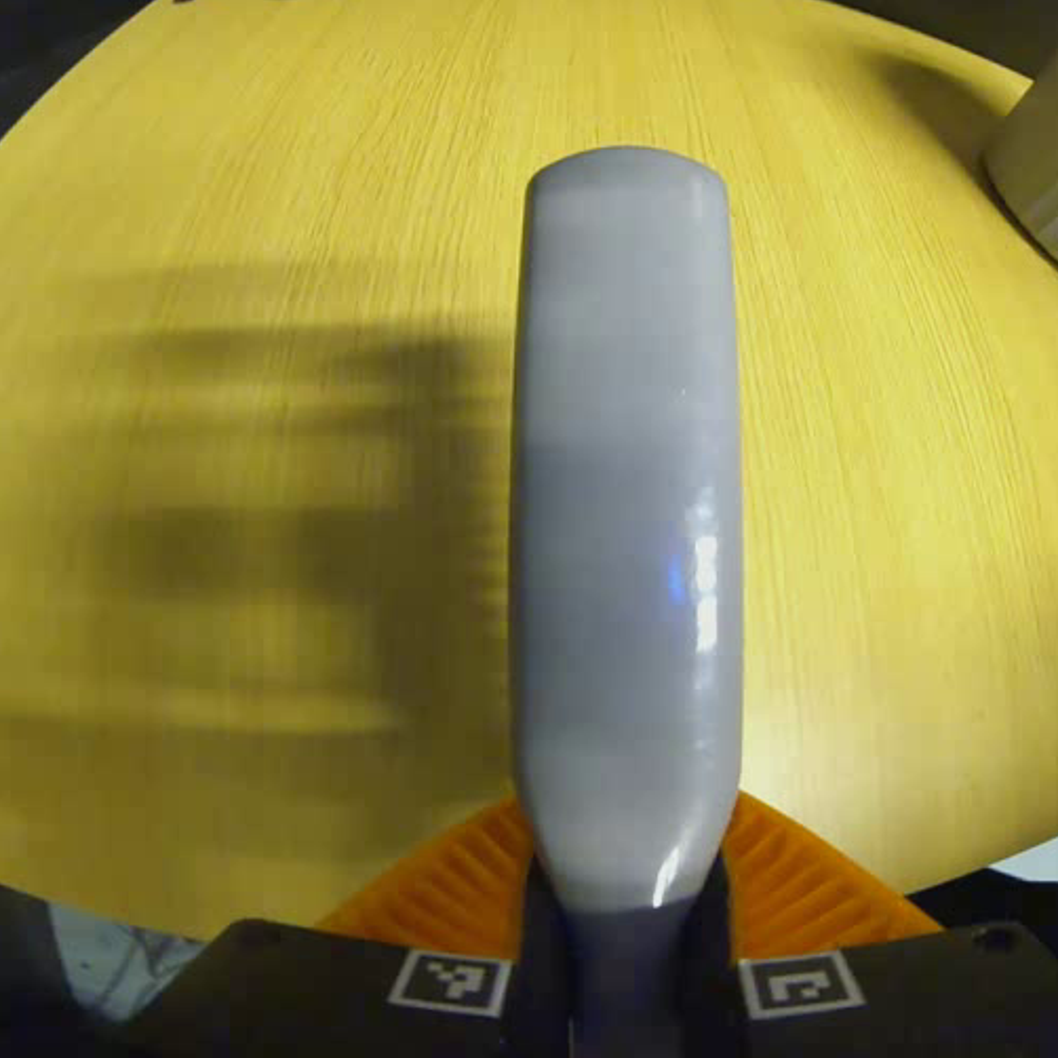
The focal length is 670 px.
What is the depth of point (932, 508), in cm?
25.0
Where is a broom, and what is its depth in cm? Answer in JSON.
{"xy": [627, 513], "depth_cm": 10.2}
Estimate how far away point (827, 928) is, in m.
0.076
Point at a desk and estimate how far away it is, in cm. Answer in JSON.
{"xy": [972, 555], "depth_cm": 24.8}
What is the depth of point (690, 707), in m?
0.096
